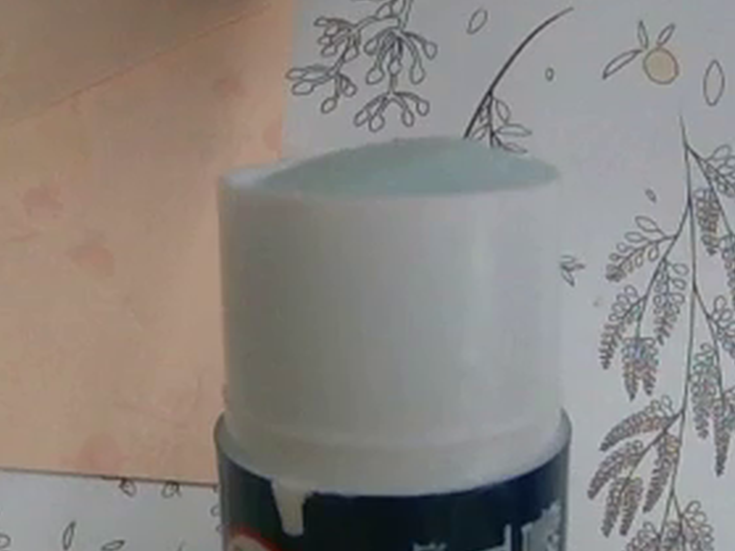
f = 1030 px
[INFO] the surface at (638,465) camera depth: 19.6 cm
[INFO] the surface at (662,288) camera depth: 20.8 cm
[INFO] the surface at (617,196) camera depth: 21.4 cm
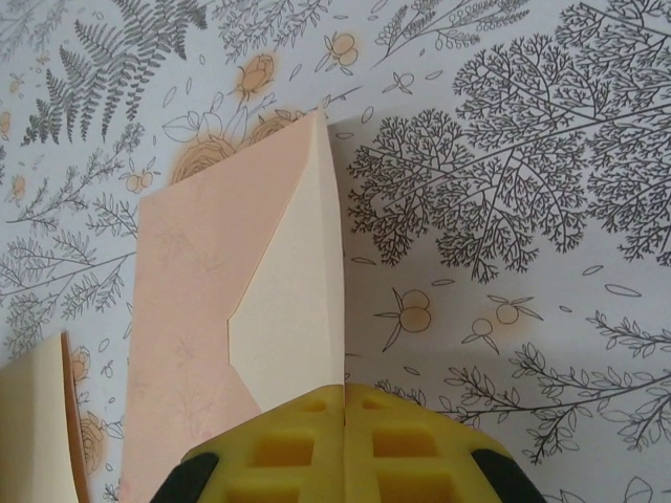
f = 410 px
[INFO] the surface at (294,362) camera depth: 15.3 cm
[INFO] the surface at (272,444) camera depth: 7.2 cm
[INFO] the surface at (549,474) camera depth: 12.0 cm
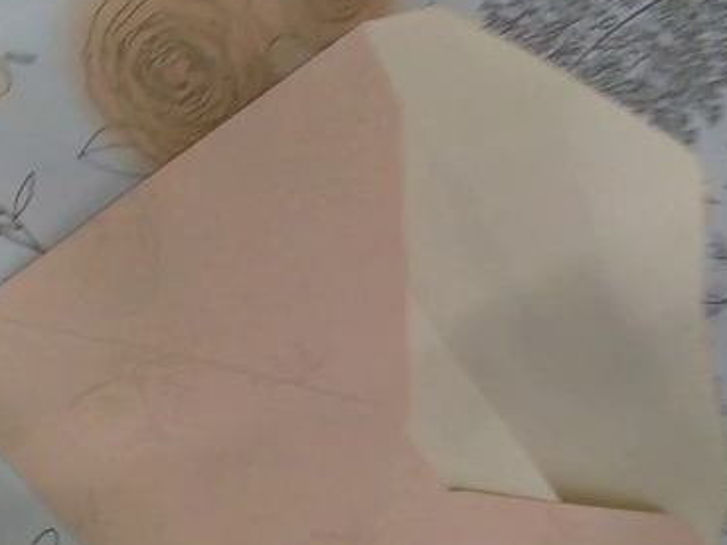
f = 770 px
[INFO] the surface at (170,0) camera depth: 15.8 cm
[INFO] the surface at (46,494) camera depth: 13.5 cm
[INFO] the surface at (692,391) camera depth: 21.4 cm
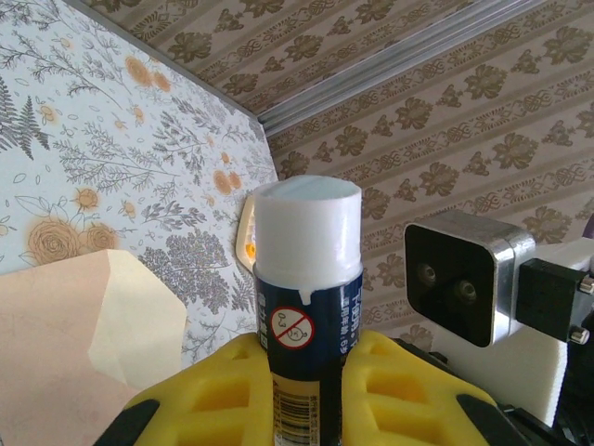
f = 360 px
[INFO] the surface at (484,328) camera depth: 12.6 cm
[INFO] the surface at (264,113) camera depth: 80.8 cm
[INFO] the surface at (488,156) camera depth: 65.8 cm
